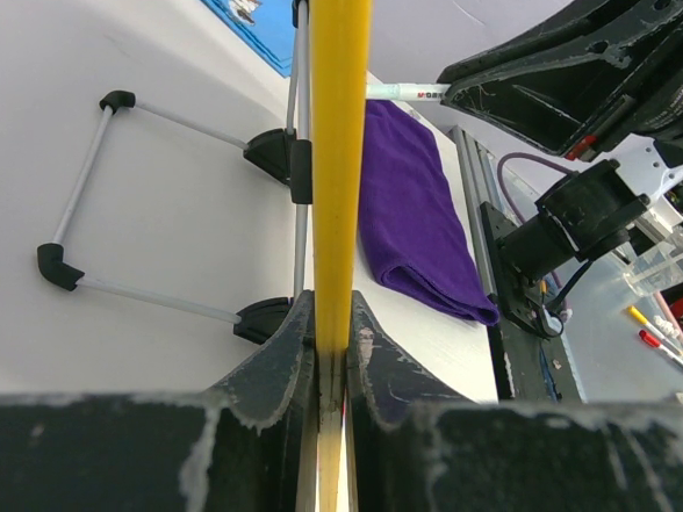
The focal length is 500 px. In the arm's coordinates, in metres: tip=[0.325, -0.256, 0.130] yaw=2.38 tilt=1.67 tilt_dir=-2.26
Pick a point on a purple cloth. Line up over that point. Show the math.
Purple cloth: at (411, 230)
Going straight down, the gripper lands at: (168, 448)
Gap right in the picture ≈ 0.168 m
Gap up in the picture ≈ 0.236 m
Picture right, in the arm's axes = (cos(yaw), sin(yaw)) = (cos(2.38), sin(2.38)) = (-0.724, 0.690)
Picture up, in the arm's axes = (-sin(yaw), cos(yaw)) = (-0.690, -0.724)
Move = gap right × picture right + gap up × picture up = 0.168 × (-0.724, 0.690) + 0.236 × (-0.690, -0.724) = (-0.284, -0.055) m
New position = tip + move = (0.325, -0.256) + (-0.284, -0.055) = (0.041, -0.311) m
Distance to move = √((-0.284)² + (-0.055)²) = 0.289 m
Lined up already (within 0.02 m)? 0.289 ≥ 0.02, so no
